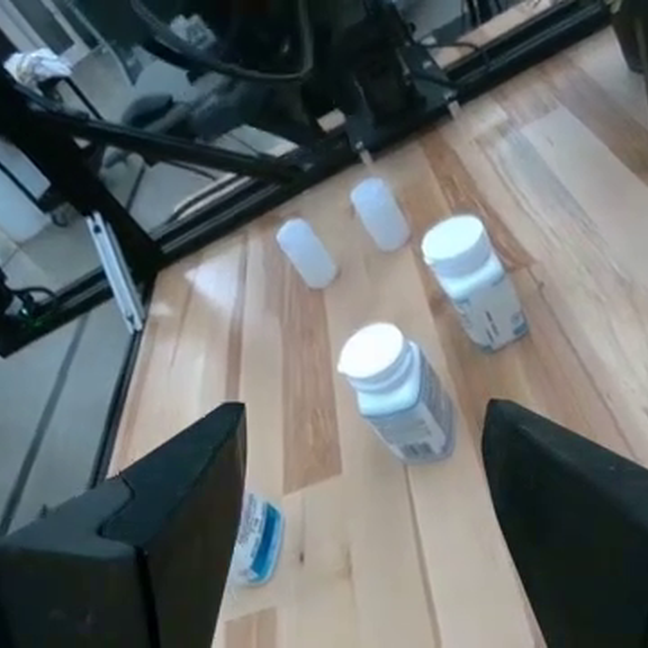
Which is nearer the gripper: the small white-capped bottle located at (404, 398), or the tiny bottle located at (375, 206)?
The small white-capped bottle
